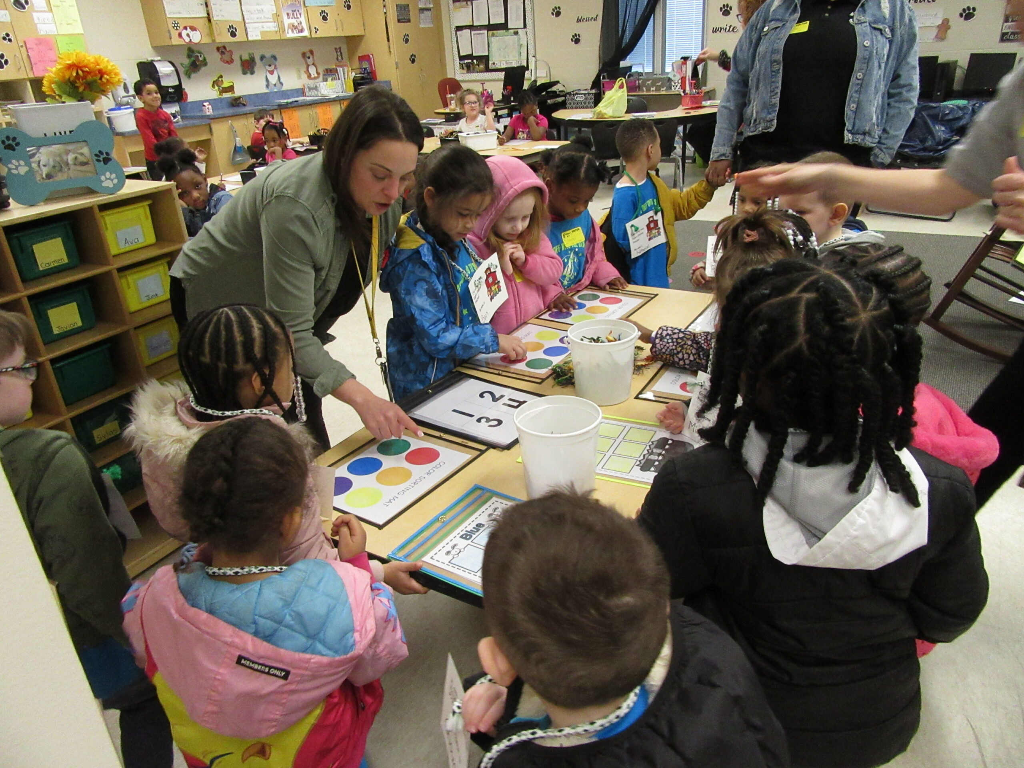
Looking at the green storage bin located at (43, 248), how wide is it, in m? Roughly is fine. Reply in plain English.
I'd estimate 0.2 m.
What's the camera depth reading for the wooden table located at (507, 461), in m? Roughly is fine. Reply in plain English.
Looks like 1.8 m.
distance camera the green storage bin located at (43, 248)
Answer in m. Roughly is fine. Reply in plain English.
Approximately 2.4 m.
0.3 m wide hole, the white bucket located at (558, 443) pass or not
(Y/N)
Y
